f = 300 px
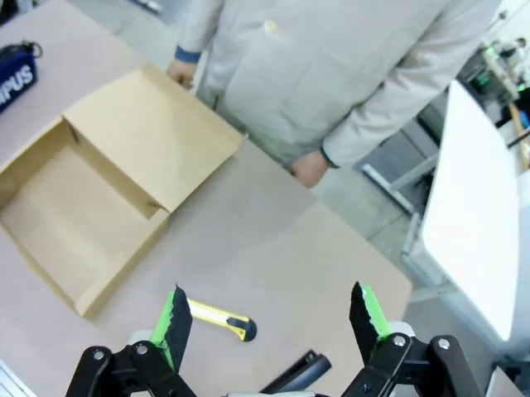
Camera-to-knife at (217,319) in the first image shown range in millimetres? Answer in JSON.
{"estimate_mm": 435}
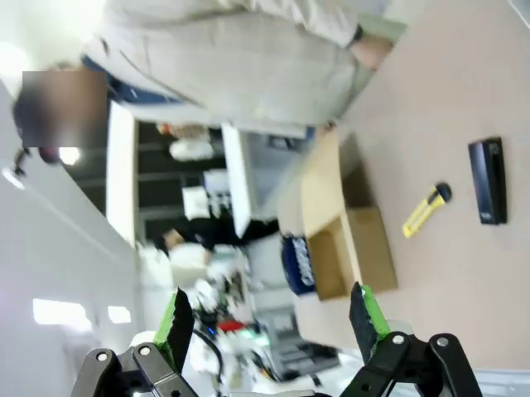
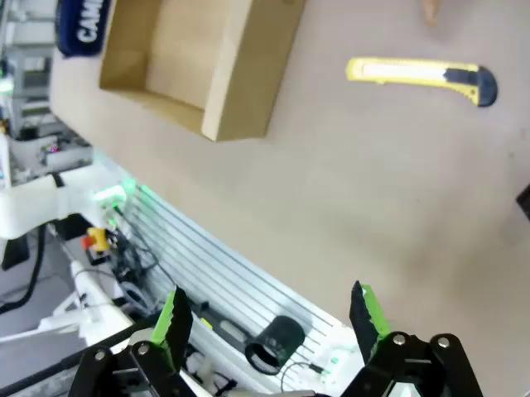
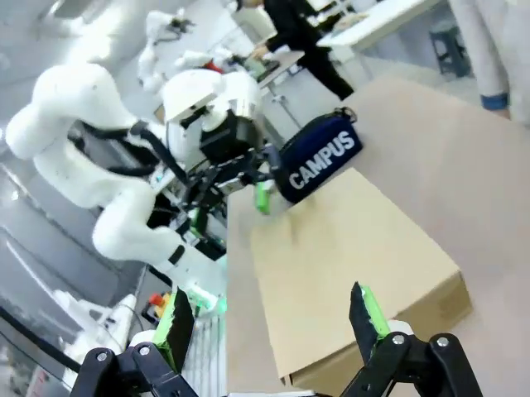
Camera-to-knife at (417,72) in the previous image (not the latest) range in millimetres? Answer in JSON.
{"estimate_mm": 234}
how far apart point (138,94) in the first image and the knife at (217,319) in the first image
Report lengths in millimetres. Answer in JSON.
{"estimate_mm": 385}
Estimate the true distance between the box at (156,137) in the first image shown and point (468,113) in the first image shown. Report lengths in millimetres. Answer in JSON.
{"estimate_mm": 1440}
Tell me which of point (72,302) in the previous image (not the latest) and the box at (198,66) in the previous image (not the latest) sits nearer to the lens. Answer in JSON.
{"estimate": "box at (198,66) in the previous image (not the latest)"}
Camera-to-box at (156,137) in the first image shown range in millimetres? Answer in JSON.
{"estimate_mm": 432}
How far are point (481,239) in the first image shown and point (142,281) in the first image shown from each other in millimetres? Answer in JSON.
{"estimate_mm": 980}
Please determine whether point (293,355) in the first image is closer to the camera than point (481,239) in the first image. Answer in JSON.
{"estimate": true}
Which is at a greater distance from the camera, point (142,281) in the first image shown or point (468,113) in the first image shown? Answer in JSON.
{"estimate": "point (468,113) in the first image shown"}
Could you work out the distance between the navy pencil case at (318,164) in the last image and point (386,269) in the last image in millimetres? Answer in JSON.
{"estimate_mm": 357}
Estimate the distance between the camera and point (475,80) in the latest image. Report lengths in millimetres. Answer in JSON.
{"estimate_mm": 1749}
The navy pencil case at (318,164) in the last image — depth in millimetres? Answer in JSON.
{"estimate_mm": 588}
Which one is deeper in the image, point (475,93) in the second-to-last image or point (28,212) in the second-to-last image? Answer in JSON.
{"estimate": "point (28,212) in the second-to-last image"}
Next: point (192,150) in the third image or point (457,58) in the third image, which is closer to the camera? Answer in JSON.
{"estimate": "point (457,58) in the third image"}
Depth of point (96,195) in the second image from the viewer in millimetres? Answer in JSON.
{"estimate_mm": 5678}
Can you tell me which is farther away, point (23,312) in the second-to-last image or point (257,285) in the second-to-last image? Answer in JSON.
{"estimate": "point (23,312) in the second-to-last image"}
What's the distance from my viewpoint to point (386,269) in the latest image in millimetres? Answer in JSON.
{"estimate_mm": 260}
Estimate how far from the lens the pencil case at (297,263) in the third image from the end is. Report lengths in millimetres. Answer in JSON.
{"estimate_mm": 988}
